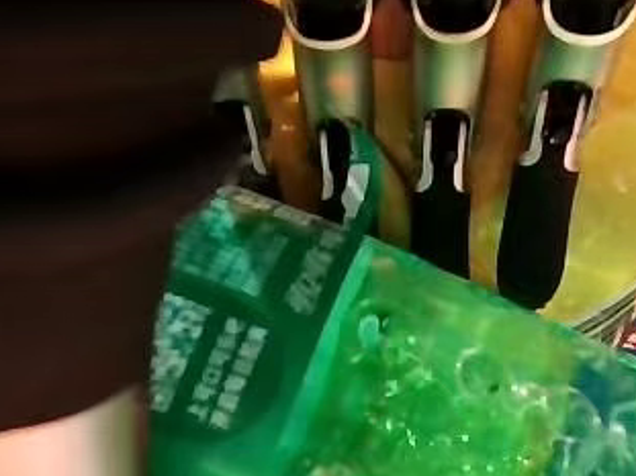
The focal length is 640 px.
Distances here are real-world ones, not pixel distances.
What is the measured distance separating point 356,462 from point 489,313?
2.9 cm

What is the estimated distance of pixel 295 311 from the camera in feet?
0.274

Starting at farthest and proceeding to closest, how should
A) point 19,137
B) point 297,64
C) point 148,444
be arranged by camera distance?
point 297,64
point 148,444
point 19,137

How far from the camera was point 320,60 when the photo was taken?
0.112 meters

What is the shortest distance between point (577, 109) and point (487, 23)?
2.0 centimetres

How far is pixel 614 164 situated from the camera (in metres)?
0.135

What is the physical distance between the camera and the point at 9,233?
0.164 feet

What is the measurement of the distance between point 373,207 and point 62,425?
0.073 metres

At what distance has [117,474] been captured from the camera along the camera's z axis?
66 millimetres

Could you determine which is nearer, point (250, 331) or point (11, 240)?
point (11, 240)

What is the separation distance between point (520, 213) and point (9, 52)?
0.095 meters

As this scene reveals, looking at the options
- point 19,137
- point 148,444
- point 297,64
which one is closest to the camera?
point 19,137

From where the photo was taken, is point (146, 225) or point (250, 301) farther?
point (250, 301)

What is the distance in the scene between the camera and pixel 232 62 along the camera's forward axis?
0.194 ft

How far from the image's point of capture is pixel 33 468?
0.061 metres

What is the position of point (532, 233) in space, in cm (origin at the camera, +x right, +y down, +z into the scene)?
(4.1, -0.1, 12.1)

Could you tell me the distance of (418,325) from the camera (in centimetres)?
8.7

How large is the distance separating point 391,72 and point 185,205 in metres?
0.070

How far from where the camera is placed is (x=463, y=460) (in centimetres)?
8.1

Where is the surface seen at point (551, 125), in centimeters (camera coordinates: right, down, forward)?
(3.9, -1.9, 11.1)

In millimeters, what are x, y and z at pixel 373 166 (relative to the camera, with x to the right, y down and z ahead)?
(10, -13, 117)

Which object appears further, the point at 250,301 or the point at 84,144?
the point at 250,301

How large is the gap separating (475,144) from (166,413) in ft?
0.251
